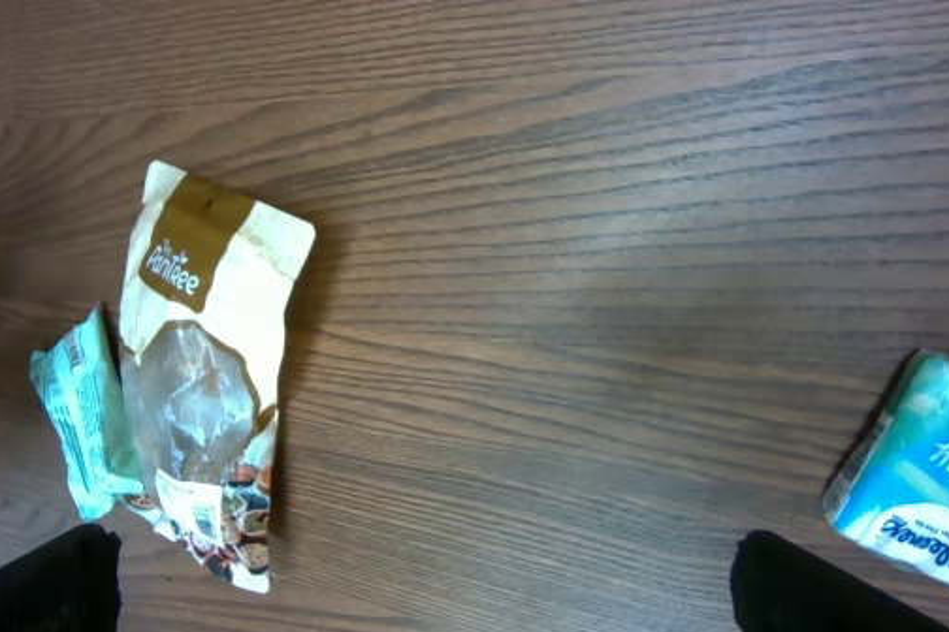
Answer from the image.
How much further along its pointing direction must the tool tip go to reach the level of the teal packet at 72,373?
Roughly 10.8 in ahead of the tips.
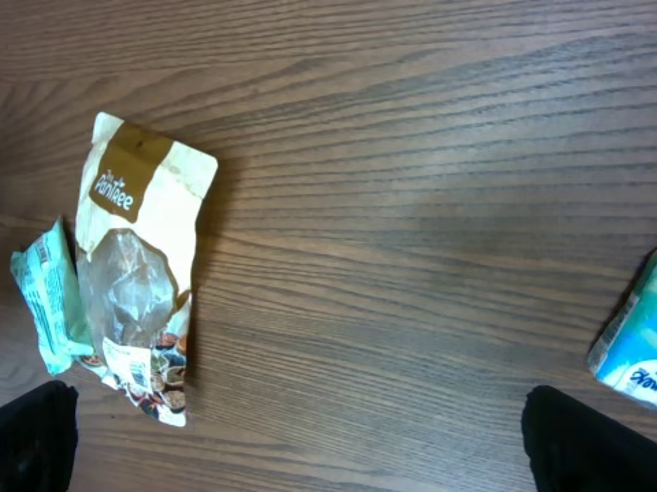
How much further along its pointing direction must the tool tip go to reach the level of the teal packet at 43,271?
Roughly 10.6 in ahead of the tips.
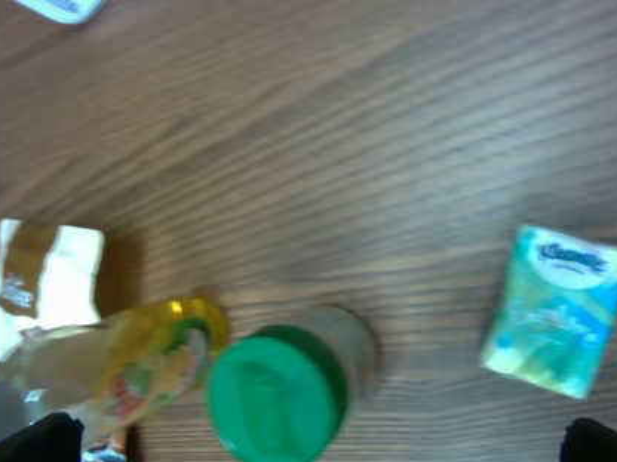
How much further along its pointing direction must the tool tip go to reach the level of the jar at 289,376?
Roughly 4.0 in ahead of the tips.
